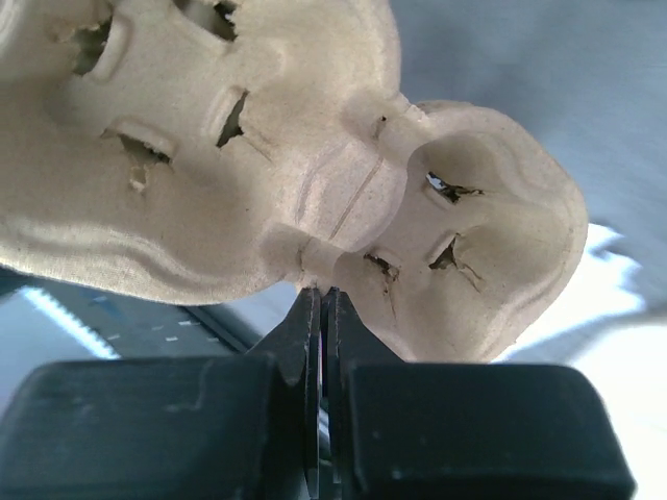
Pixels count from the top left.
Euclidean the carrier located at (313,156)–pixel (542,67): 19.2 cm.
camera-to-carrier located at (313,156) distance: 11.9 cm.
pixel (471,431) camera range: 3.1 cm.
sensor-to-pixel (542,67) distance: 23.7 cm.
distance to pixel (545,318) minus distance to pixel (67,68): 16.4 cm.
pixel (262,102) depth estimate: 12.6 cm.
true distance pixel (545,318) to pixel (161,238): 26.5 cm.
Distance (pixel (67,68), pixel (262,102)): 6.0 cm.
